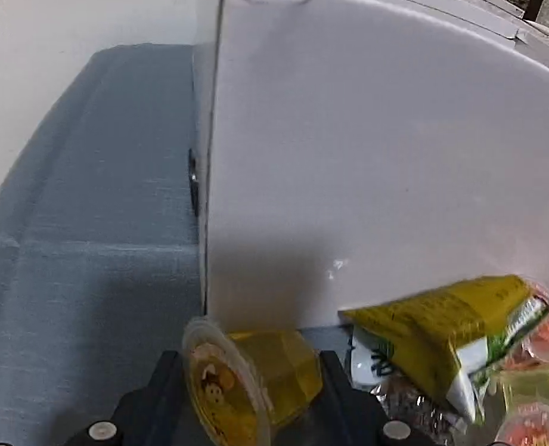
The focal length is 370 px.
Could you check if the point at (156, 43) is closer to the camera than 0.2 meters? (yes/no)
no
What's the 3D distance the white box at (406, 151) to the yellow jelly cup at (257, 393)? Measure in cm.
7.1 centimeters
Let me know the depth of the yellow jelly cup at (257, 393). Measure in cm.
8.7 centimeters
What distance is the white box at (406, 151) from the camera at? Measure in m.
0.082 meters
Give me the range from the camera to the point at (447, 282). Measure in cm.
13.2 centimeters
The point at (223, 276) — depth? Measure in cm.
10.9 centimeters
